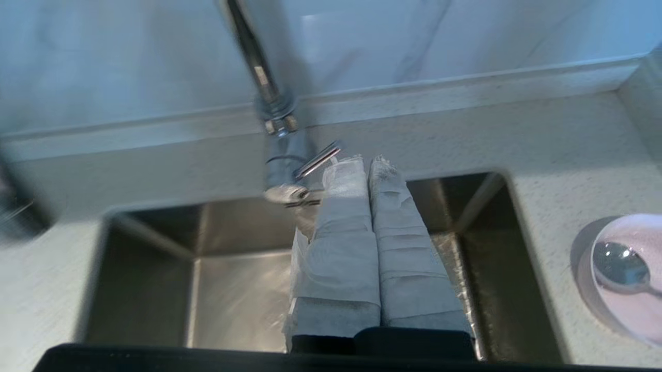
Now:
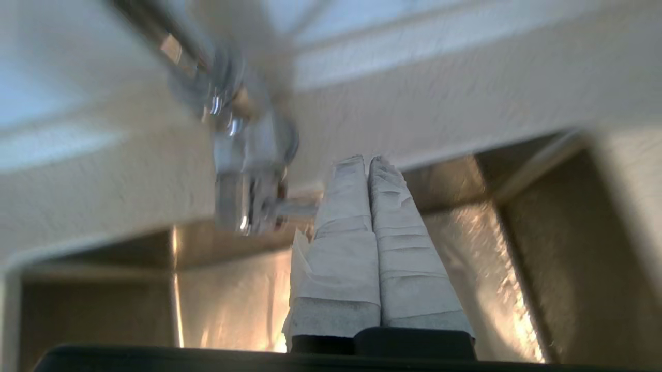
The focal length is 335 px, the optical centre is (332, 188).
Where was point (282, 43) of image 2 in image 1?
[316, 93]
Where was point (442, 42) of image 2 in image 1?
[416, 106]
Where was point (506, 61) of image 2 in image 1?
[456, 123]
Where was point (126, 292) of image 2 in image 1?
[165, 258]
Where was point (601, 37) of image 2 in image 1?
[517, 117]
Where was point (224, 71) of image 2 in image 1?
[286, 100]
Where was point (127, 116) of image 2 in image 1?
[208, 124]
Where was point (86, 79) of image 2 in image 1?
[195, 97]
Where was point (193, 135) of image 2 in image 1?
[247, 143]
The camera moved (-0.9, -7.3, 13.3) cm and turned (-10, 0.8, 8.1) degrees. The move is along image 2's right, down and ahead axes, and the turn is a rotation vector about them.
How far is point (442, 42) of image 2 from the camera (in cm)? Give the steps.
Same point in image 1: (416, 106)
Lens distortion: small
Corrected for the turn = (416, 106) rotated by (10, -0.8, -8.1) degrees = (399, 29)
Shift in x = 399 - 442 = -43 px
Pixels from centre = 399 - 332 = 67 px
Depth = (focal length × move right - pixels from centre × move ahead) / shift = (335 × (-0.9) - 67 × 13.3) / (-43) = (-301.5 - 891.1) / (-43) = -1192.6 / (-43) = 27.7 cm
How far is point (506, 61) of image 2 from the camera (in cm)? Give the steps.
Same point in image 1: (456, 123)
Lens distortion: small
Corrected for the turn = (456, 123) rotated by (10, -0.8, -8.1) degrees = (442, 42)
Shift in x = 442 - 506 = -64 px
Pixels from centre = 442 - 332 = 110 px
Depth = (focal length × move right - pixels from centre × move ahead) / shift = (335 × (-0.9) - 110 × 13.3) / (-64) = (-301.5 - 1463) / (-64) = -1764.5 / (-64) = 27.6 cm
